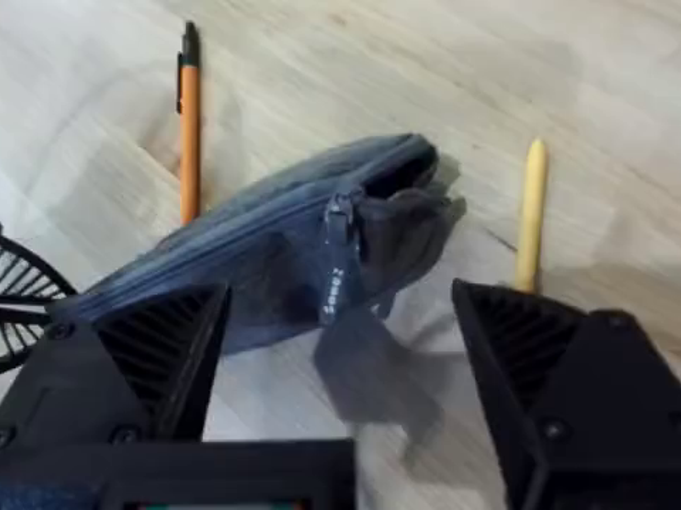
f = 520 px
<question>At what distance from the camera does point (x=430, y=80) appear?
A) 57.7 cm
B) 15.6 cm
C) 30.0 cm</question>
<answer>C</answer>
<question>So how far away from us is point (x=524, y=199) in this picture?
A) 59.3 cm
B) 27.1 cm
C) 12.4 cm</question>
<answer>B</answer>
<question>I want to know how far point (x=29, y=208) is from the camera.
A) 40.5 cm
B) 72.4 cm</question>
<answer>A</answer>
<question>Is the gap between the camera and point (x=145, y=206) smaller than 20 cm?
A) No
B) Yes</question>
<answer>A</answer>
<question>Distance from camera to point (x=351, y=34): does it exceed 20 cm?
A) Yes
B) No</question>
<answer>A</answer>
